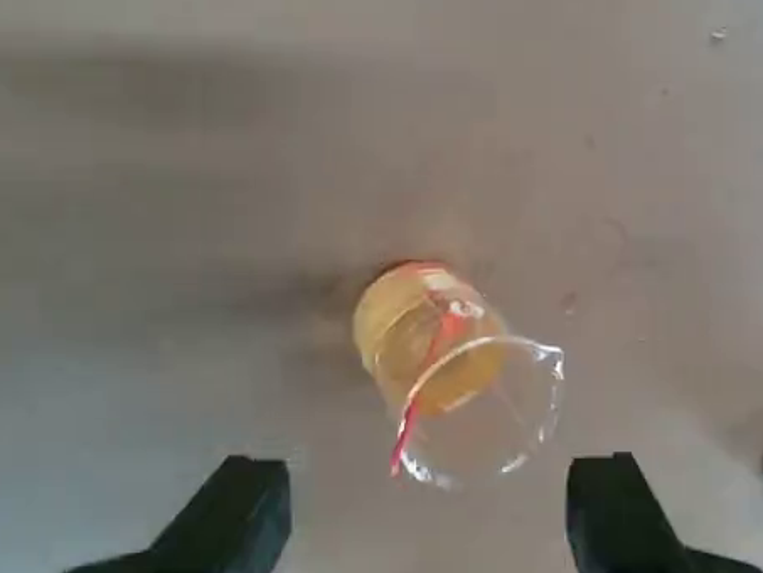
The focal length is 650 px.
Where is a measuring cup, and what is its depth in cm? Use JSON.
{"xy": [467, 386], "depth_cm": 33.7}
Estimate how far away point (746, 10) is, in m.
0.37
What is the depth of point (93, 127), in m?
0.27
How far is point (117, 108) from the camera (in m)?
0.27
